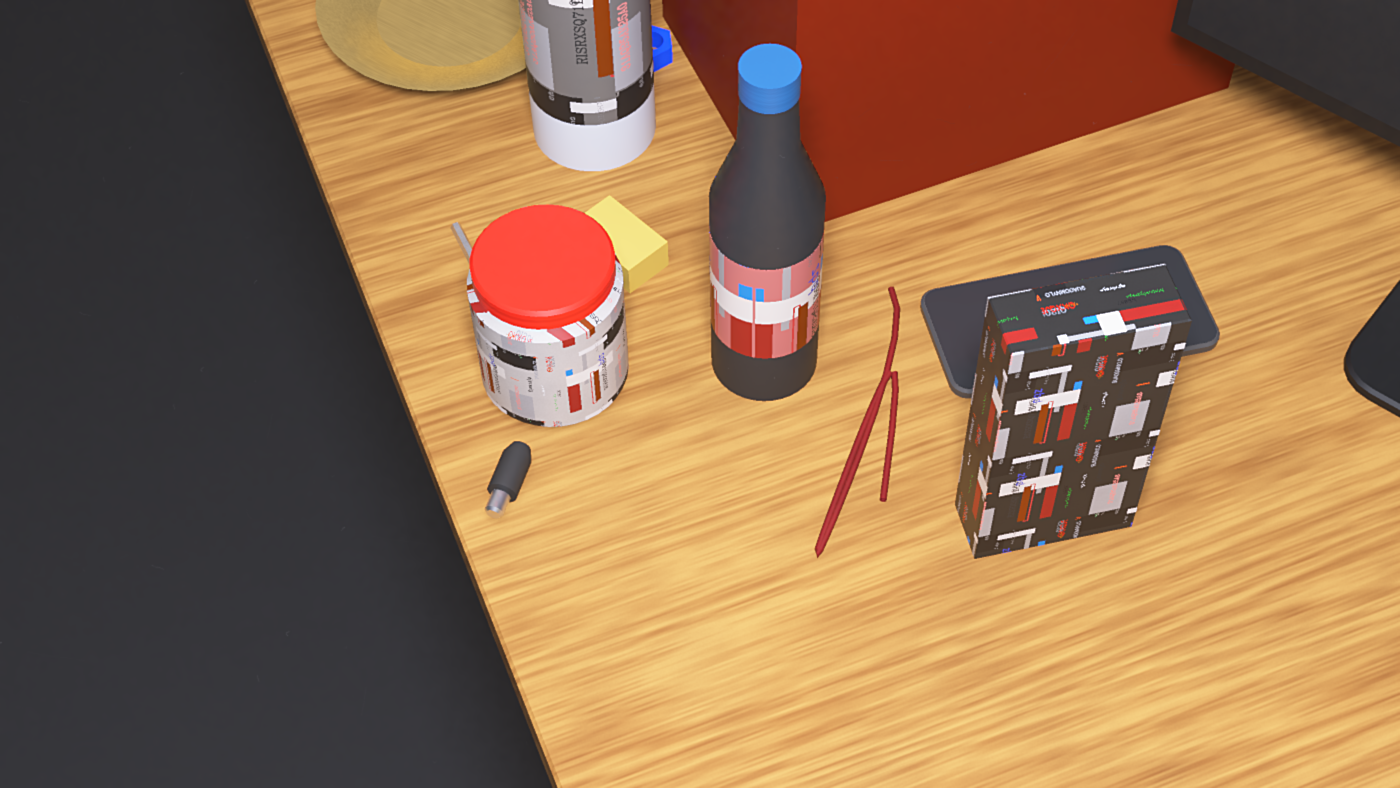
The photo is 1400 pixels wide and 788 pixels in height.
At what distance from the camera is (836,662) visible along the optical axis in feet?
3.43

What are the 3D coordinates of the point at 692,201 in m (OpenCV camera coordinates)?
(-0.004, -0.116, 1.230)

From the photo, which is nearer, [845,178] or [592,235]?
[592,235]

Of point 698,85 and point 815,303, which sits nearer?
point 815,303

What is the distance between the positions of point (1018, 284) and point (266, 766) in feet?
2.90

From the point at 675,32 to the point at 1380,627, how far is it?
0.57m

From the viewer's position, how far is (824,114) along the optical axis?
1142 mm

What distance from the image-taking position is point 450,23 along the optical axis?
131.6cm

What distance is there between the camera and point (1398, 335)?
115.1cm

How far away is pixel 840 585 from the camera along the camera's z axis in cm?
107.2

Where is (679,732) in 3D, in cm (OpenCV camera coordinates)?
(-1.0, 16.9, 102.4)

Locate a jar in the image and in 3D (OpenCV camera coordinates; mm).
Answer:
(548,315), at (-78, -40, 1053)

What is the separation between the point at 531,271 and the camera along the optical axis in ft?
3.50

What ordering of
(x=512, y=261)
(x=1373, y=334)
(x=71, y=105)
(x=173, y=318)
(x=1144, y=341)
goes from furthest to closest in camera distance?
1. (x=71, y=105)
2. (x=173, y=318)
3. (x=1373, y=334)
4. (x=512, y=261)
5. (x=1144, y=341)

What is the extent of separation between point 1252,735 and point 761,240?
34.7 cm

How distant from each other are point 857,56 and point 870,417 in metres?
0.20

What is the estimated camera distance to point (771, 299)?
1069 mm

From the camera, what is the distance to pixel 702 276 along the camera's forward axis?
3.924 ft
